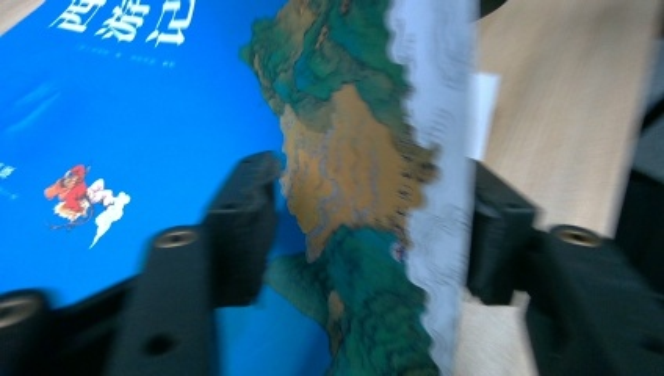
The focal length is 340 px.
<question>Does the surface at (216,235) fall at a range of less than 46 millimeters from the camera?</question>
<answer>No</answer>
<question>Along the viewing direction, how far away is the surface at (274,315)?</question>
<answer>The surface at (274,315) sits about 119 millimeters away.</answer>
<question>what's the real distance the surface at (292,347) to the surface at (290,312)</question>
<answer>Around 12 millimeters.</answer>
